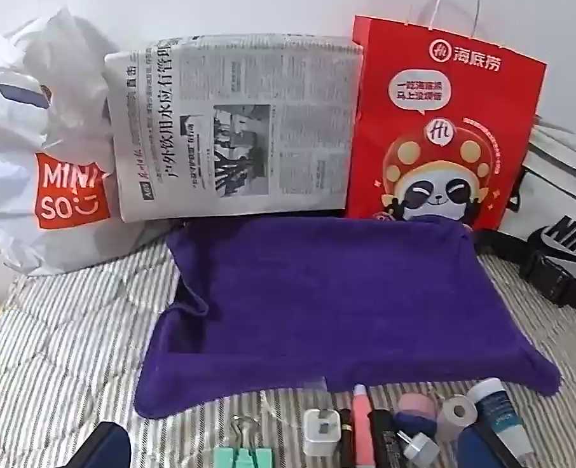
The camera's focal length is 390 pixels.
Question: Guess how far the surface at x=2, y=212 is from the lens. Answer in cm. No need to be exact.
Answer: roughly 37 cm

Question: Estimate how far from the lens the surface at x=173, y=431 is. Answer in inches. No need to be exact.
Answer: roughly 11 in

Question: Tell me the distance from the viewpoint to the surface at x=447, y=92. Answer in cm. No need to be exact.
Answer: roughly 40 cm

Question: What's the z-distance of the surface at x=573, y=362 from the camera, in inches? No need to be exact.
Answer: roughly 13 in

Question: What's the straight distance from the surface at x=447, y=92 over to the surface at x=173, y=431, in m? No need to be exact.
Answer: roughly 0.44 m

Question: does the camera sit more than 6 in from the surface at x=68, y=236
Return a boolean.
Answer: true

